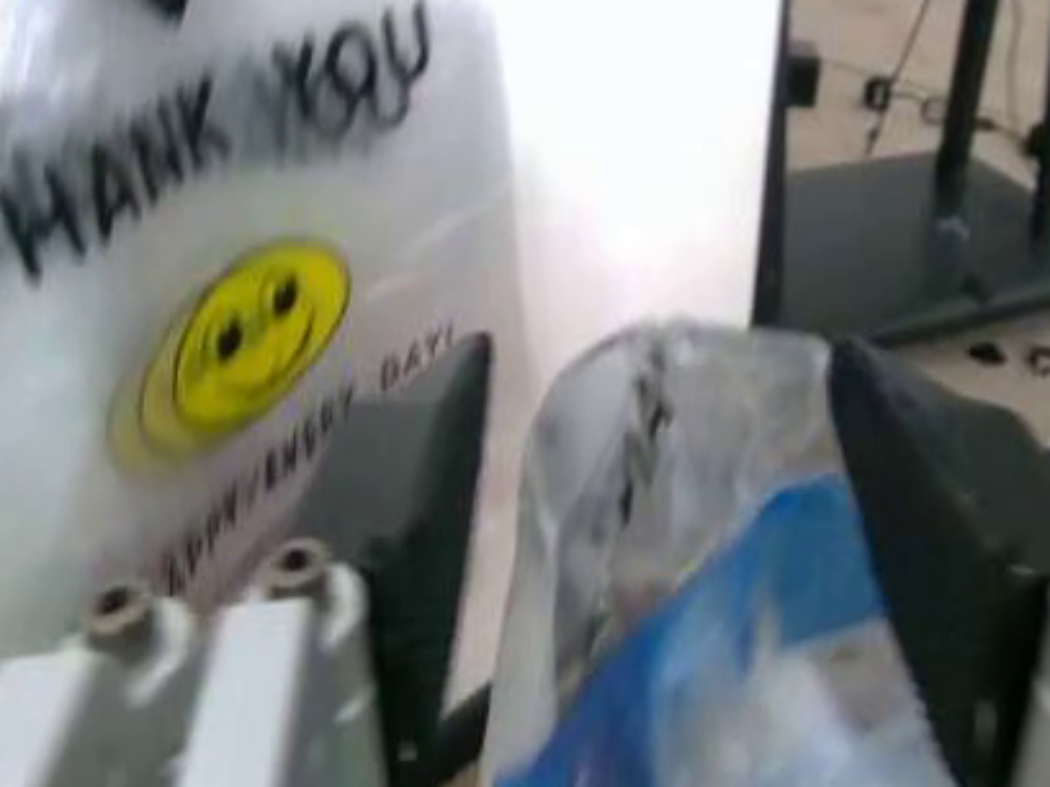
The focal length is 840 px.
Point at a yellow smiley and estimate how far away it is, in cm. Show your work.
Location: (248, 338)
Endpoints: (184, 309), (276, 402)
Apparent span = sqrt((276 - 184)**2 + (402 - 309)**2) = 131 px
True span ~ 6.2 cm
Depth = focal length * true span / apparent span = 840 * 6.2 / 131 = 39.8 cm
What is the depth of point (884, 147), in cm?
181.8
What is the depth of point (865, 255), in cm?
126.7
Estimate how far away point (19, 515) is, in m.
0.340
